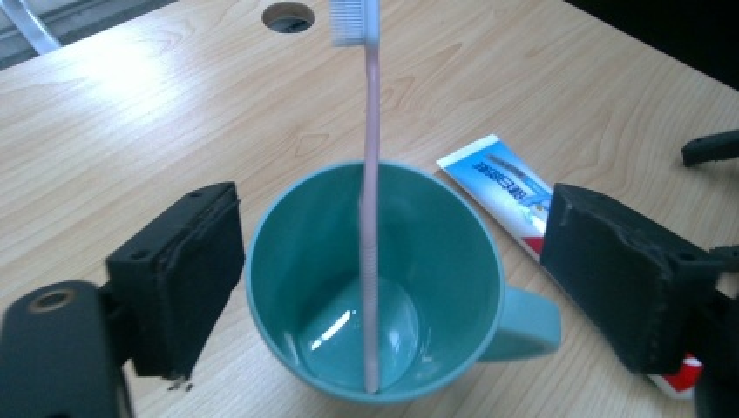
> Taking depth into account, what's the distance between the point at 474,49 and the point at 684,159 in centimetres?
19.3
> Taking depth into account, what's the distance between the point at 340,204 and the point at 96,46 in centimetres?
28.9
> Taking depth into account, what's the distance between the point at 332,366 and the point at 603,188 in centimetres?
23.4
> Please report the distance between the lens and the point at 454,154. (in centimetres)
27.2
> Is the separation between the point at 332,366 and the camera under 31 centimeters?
Yes
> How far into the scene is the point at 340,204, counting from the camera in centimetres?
16.5
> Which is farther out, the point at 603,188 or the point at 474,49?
point at 474,49
